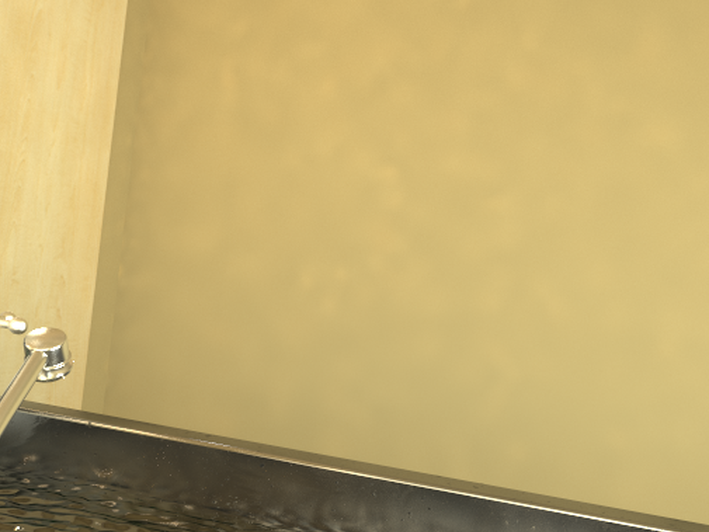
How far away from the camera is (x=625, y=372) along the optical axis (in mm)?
4246

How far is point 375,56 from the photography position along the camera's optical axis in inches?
181

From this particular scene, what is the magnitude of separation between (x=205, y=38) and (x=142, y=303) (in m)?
1.05

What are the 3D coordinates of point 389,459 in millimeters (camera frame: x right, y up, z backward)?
(128, -709, -4521)

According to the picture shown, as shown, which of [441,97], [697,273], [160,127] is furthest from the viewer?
[160,127]

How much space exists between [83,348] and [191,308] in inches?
17.1

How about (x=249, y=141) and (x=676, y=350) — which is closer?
(x=676, y=350)

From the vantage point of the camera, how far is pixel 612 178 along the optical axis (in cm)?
429

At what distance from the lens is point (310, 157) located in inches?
184

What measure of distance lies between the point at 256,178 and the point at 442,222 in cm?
76

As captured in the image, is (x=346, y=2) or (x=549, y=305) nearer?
(x=549, y=305)

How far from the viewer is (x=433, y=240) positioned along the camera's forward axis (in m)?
4.50

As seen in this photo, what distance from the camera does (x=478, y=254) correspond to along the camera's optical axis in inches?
175

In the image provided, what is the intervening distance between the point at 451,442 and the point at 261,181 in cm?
122

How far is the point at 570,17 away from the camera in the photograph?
4.37m

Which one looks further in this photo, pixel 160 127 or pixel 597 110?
pixel 160 127

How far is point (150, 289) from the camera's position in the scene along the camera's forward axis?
16.0ft

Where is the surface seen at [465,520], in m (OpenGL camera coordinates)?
(0.18, -0.41, -1.97)

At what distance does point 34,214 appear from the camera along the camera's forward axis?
4.34m

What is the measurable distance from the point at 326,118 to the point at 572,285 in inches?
43.6

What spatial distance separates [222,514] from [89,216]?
9.00 ft

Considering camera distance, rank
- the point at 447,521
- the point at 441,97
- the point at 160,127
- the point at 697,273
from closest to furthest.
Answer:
1. the point at 447,521
2. the point at 697,273
3. the point at 441,97
4. the point at 160,127

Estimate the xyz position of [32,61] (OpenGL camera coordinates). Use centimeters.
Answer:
(-107, 68, -425)
